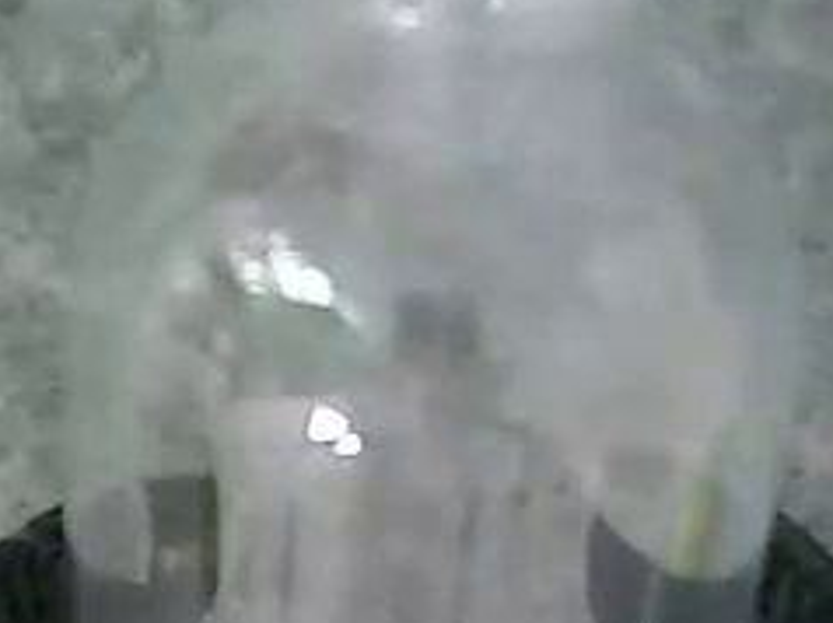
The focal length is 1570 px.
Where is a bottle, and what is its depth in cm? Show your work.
Location: (435, 316)
Endpoints: (71, 400), (789, 400)
Size in pixels = 789 - 71 = 718 px
True size ≈ 5.4 cm
Depth = focal length × true size / size in pixels = 1570 × 5.4 / 718 = 11.8 cm
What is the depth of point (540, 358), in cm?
11.0
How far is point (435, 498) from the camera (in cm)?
11.2
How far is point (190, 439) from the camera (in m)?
0.111
